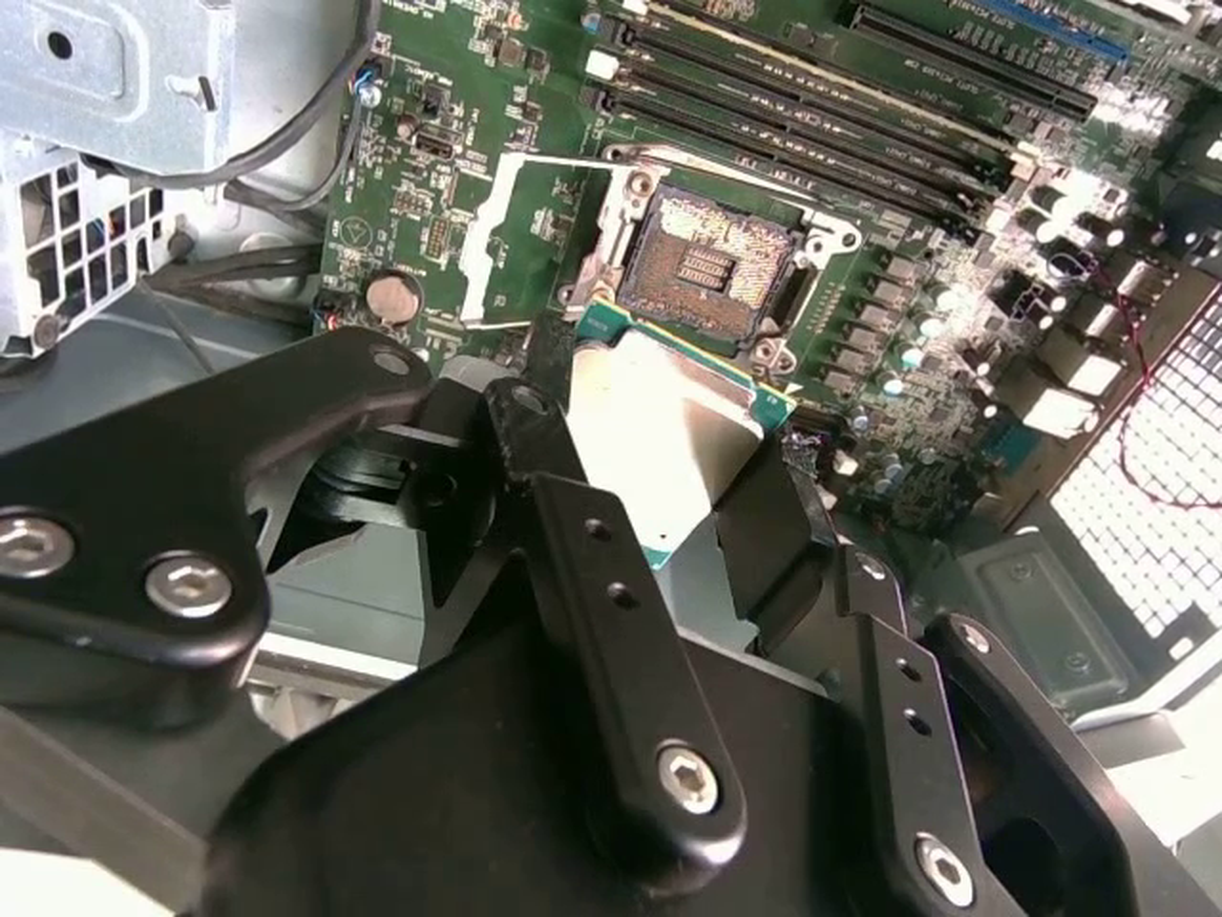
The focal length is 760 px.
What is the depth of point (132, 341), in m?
0.291
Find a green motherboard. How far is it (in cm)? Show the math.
Position in the image: (863, 199)
Endpoints: (323, 266), (1165, 266)
Span in the image = 1165 − 323 = 842 px
Physical span ≈ 31.9 cm
Depth = focal length × physical span / span in the image = 760 × 31.9 / 842 = 28.8 cm
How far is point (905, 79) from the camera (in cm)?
25.3
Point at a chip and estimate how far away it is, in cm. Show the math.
Position in the image: (711, 262)
Endpoints: (636, 243), (776, 293)
Span in the image = √((776 − 636)² + (293 − 243)²) = 149 px
Physical span ≈ 5.9 cm
Depth = focal length × physical span / span in the image = 760 × 5.9 / 149 = 30.1 cm
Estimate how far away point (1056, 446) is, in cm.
30.9
